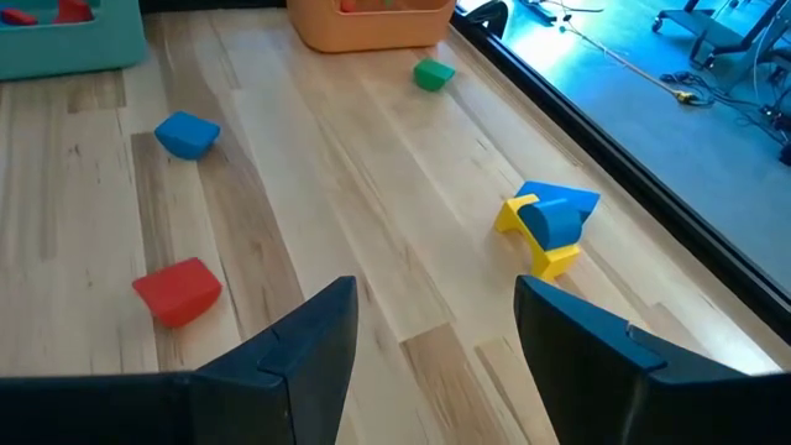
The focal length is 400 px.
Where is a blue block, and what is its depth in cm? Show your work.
Location: (187, 134)
Edges: (167, 119), (207, 149)
Apparent size = √((207 - 167)² + (149 - 119)²) = 50 px
Real size ≈ 4.0 cm
Distance from the camera = focal length · real size / apparent size = 400 · 4.0 / 50 = 32.0 cm
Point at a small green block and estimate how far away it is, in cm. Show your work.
Location: (431, 76)
Edges: (414, 67), (446, 82)
Apparent size = √((446 - 414)² + (82 - 67)²) = 35 px
Real size ≈ 3.9 cm
Distance from the camera = focal length · real size / apparent size = 400 · 3.9 / 35 = 44.6 cm
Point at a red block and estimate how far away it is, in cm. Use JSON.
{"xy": [177, 293], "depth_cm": 22.9}
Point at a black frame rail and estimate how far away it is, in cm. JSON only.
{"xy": [581, 118], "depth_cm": 42.8}
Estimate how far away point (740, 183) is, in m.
1.91
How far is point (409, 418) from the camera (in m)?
0.23
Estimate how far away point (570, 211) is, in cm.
28.4
